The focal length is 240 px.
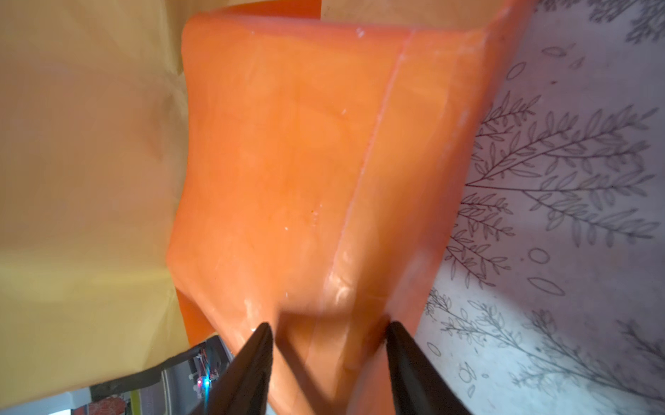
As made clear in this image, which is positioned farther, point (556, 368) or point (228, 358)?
point (228, 358)

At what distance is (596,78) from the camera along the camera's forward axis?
0.084 m

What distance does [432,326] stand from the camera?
132 mm

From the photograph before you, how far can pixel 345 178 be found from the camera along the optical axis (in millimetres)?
70

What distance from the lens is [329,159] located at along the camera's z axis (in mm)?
72

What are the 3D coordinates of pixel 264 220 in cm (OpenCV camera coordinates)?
(-2.6, 0.4, 9.2)

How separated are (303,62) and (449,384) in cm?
15.7

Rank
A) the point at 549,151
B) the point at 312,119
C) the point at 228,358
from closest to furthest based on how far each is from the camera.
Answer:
the point at 312,119 < the point at 549,151 < the point at 228,358

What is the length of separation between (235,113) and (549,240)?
13.4cm

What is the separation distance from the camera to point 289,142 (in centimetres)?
8.0

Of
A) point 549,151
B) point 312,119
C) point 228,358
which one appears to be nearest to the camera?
point 312,119

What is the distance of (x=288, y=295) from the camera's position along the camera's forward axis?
0.092 metres

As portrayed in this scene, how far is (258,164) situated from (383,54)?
0.055 meters

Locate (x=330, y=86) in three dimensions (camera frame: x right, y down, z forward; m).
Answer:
(-0.001, -0.033, 0.068)

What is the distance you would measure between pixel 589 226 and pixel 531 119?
0.043 metres

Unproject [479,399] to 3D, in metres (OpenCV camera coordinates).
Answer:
(0.071, 0.087, 0.118)

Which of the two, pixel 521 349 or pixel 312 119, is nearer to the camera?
pixel 312 119

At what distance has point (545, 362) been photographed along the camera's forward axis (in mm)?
99

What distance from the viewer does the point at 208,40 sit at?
9.1 centimetres

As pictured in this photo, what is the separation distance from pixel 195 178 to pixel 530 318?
0.543ft

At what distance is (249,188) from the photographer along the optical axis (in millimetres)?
95

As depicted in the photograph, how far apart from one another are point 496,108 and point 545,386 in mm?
111
